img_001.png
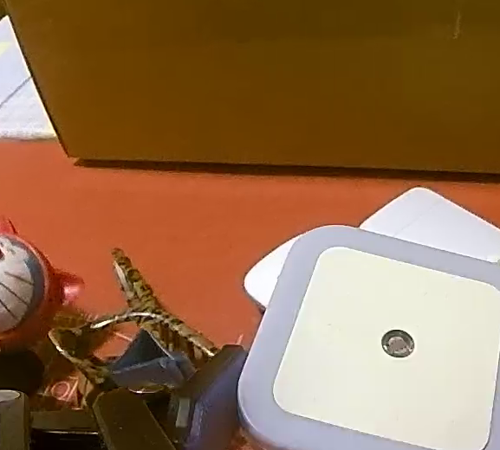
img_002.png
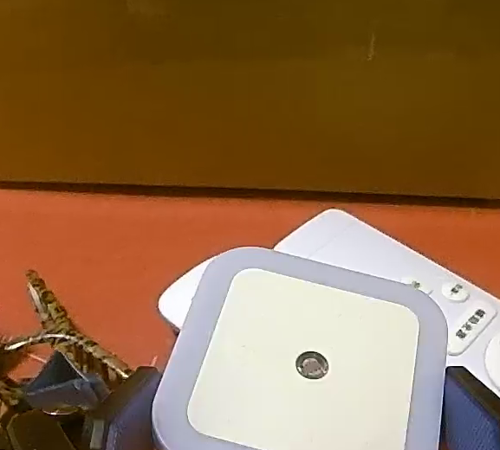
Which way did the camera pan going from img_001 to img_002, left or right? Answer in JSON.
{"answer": "right"}

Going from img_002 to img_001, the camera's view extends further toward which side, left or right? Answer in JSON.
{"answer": "left"}

